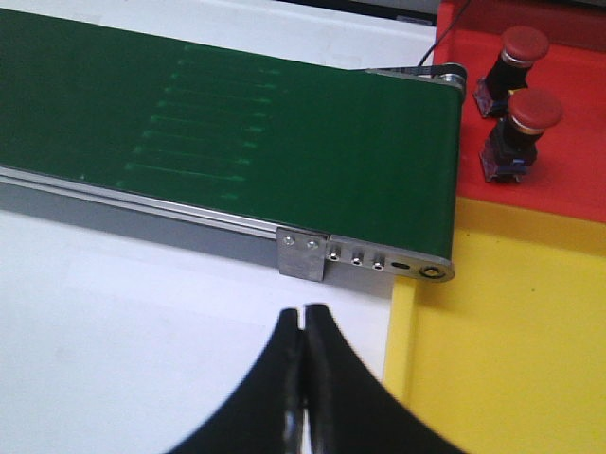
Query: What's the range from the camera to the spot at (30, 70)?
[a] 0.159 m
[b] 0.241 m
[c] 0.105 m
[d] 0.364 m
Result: [d] 0.364 m
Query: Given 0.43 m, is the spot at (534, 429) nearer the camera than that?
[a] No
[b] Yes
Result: [b] Yes
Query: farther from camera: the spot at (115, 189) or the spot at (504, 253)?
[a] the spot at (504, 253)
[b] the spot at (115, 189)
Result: [a] the spot at (504, 253)
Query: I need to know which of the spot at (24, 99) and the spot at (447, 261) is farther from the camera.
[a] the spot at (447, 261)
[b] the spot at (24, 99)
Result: [b] the spot at (24, 99)
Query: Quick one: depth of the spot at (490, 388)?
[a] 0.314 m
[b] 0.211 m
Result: [a] 0.314 m
